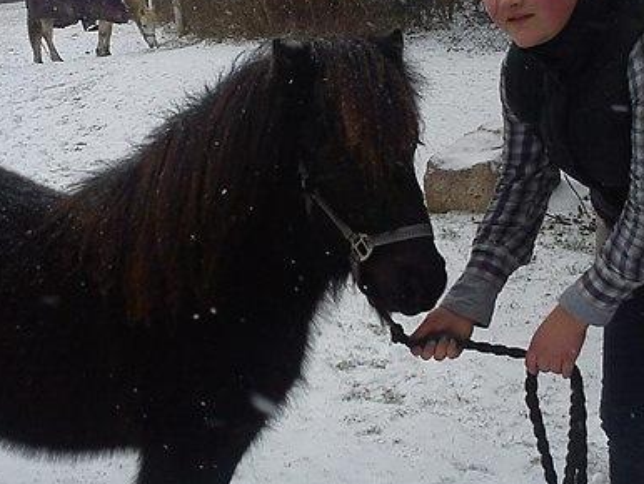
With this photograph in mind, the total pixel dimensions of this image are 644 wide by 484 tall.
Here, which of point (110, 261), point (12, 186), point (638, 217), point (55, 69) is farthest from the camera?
point (55, 69)

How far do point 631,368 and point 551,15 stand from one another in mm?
1060

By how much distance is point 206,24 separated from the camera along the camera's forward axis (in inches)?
604

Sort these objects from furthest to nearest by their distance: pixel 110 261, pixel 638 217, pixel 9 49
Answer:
pixel 9 49
pixel 110 261
pixel 638 217

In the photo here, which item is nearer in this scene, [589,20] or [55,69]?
[589,20]

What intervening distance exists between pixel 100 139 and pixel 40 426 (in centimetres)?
725

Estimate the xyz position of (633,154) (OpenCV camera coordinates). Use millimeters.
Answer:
(716, -203, 1810)

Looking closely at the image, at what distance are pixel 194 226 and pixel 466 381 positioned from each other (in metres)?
2.52

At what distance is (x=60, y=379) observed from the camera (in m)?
2.32

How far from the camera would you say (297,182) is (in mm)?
2001

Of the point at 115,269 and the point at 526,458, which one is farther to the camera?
the point at 526,458

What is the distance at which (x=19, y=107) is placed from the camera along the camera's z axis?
11773 millimetres

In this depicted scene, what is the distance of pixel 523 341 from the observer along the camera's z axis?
15.1ft

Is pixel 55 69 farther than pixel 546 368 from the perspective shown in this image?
Yes

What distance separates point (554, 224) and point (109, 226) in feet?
15.8

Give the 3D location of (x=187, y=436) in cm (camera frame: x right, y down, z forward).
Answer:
(-39, 56, 228)

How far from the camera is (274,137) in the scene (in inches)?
77.3

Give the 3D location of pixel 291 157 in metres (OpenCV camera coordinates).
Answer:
(-0.08, -0.22, 1.99)

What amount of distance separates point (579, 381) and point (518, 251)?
445mm

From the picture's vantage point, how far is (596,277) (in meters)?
1.88

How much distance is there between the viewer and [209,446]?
231 cm

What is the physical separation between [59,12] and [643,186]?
1716cm

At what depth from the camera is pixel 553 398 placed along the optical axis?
158 inches
